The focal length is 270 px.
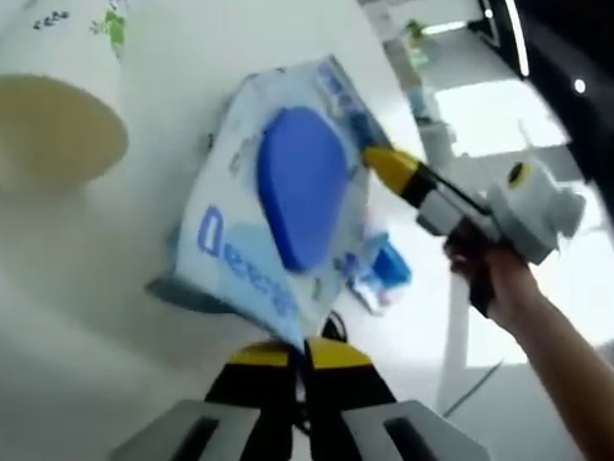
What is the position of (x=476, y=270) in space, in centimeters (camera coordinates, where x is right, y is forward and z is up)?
(16.3, 21.8, -3.9)

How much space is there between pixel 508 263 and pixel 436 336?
104.3 centimetres

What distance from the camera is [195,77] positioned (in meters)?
0.143

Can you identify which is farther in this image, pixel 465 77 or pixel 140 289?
pixel 465 77

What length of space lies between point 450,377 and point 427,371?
1.498 m

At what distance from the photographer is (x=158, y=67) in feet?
0.393

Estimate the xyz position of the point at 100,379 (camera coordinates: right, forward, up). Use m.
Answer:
(-0.093, 0.080, -0.069)

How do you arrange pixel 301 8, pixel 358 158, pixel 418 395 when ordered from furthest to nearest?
1. pixel 418 395
2. pixel 301 8
3. pixel 358 158

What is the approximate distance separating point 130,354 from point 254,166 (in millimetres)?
108

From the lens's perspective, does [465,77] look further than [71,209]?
Yes

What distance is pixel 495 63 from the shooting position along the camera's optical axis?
127.47 inches

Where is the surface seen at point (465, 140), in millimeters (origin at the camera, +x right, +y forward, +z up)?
(2180, 3062, 1207)

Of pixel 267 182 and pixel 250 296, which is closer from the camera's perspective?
pixel 250 296

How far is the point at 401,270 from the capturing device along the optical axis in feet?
1.134

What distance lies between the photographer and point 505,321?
18.7 centimetres

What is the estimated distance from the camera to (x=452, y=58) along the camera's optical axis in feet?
12.358

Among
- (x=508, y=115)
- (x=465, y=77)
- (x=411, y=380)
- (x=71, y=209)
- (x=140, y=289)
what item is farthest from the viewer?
(x=465, y=77)

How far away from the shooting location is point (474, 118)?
3.123 meters

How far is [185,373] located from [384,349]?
1.159 feet

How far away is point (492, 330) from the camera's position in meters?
1.853

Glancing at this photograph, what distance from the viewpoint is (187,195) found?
138 millimetres

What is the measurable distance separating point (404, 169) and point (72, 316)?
22.9cm

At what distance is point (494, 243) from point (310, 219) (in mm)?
156
